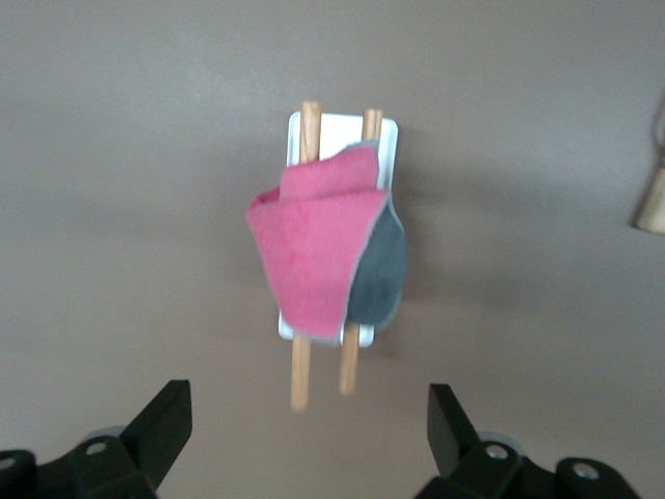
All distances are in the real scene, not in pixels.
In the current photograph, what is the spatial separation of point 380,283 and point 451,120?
0.18 metres

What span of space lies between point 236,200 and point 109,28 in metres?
0.20

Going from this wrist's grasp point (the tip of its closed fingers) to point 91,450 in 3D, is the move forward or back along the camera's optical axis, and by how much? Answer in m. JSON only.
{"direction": "back", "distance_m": 0.059}

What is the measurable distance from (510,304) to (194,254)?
13.78 inches

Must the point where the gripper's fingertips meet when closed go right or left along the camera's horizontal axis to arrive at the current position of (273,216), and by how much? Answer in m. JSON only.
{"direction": "left", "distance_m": 0.035}

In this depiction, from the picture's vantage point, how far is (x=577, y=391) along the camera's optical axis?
458 millimetres

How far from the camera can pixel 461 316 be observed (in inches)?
17.46

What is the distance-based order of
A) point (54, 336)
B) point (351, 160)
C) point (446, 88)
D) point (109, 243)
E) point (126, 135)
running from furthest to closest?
point (54, 336), point (109, 243), point (126, 135), point (446, 88), point (351, 160)

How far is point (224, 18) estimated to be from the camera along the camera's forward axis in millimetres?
381

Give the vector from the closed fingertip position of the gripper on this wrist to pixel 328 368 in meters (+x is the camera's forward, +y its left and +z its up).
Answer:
(0.305, -0.002, -0.071)

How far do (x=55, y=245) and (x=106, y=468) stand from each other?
43.9 cm

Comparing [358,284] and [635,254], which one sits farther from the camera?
[635,254]

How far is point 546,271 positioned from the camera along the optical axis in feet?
1.40

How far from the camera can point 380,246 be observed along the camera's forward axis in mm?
324

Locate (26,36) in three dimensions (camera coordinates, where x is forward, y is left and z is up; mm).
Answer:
(394, 304, 213)

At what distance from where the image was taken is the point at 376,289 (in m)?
0.33

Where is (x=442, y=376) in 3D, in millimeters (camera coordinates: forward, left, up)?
(463, -123, -141)

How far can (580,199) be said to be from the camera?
40.5 centimetres

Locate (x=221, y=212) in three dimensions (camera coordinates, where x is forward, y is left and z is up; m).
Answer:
(0.429, 0.121, 0.044)

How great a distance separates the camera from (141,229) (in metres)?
0.44

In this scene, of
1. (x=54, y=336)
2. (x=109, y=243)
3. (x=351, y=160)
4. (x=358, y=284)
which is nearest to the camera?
(x=351, y=160)

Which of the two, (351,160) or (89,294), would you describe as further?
(89,294)

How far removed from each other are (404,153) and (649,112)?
234mm

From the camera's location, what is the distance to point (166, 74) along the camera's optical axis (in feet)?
1.30

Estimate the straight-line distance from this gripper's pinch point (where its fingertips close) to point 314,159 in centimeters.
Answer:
17.9

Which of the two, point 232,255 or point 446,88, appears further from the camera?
point 232,255

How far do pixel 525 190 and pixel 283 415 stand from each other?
14.73 inches
